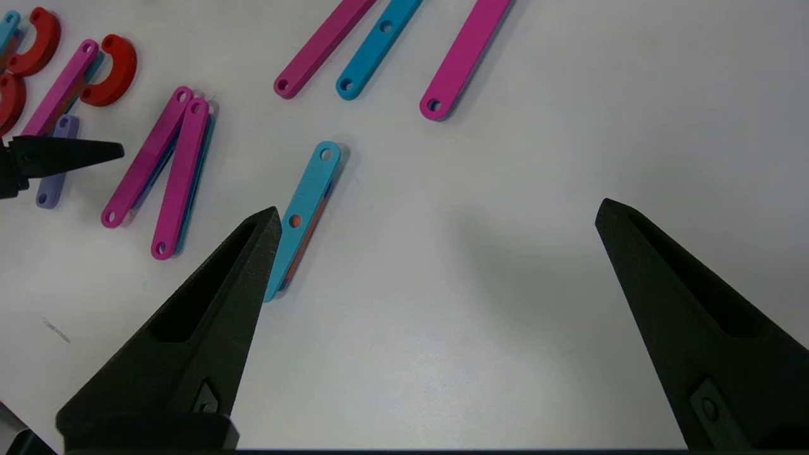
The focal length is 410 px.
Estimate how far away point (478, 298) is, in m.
0.249
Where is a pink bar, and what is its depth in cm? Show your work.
Position in the image: (464, 57)
Opposite edges: (450, 48), (477, 64)
Size in the image = √((477 − 450)² + (64 − 48)²) = 31 px
Physical size ≈ 2.1 cm
Distance = focal length × physical size / size in the image = 410 × 2.1 / 31 = 27.8 cm
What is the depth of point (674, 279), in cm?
8.7
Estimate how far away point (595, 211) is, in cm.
24.0
